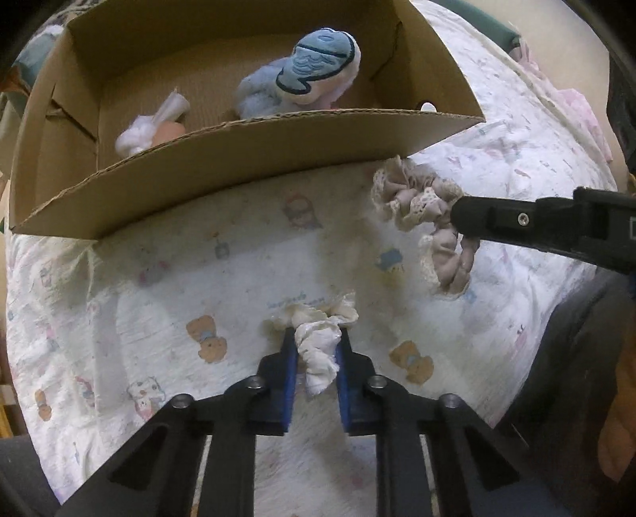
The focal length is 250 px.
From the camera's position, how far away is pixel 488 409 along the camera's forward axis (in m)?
0.108

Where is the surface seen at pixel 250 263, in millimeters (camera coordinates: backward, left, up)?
(-143, 39, 5)

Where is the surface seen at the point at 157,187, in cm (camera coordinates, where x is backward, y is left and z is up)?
(-9.9, 7.9, 4.2)

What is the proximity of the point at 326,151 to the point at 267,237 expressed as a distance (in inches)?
2.51

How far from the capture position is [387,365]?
127mm

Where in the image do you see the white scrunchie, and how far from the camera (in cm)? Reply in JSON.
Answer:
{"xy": [318, 358], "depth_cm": 9.3}

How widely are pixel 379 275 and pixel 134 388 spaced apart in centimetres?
17.1

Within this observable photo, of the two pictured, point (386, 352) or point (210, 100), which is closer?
point (386, 352)

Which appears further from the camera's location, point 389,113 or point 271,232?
point 271,232

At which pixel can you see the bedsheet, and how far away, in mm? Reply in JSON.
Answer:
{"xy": [158, 318], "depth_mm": 124}

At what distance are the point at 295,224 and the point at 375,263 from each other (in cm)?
5.7

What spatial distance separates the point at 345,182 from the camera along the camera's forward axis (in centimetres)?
16.8

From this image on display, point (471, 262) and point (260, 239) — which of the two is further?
point (260, 239)

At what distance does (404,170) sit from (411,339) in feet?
0.313

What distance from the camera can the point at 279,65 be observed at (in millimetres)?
134

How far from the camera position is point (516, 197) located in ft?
0.595

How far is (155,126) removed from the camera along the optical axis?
0.412 feet

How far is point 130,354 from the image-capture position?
112 millimetres

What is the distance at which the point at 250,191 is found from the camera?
6.04 inches
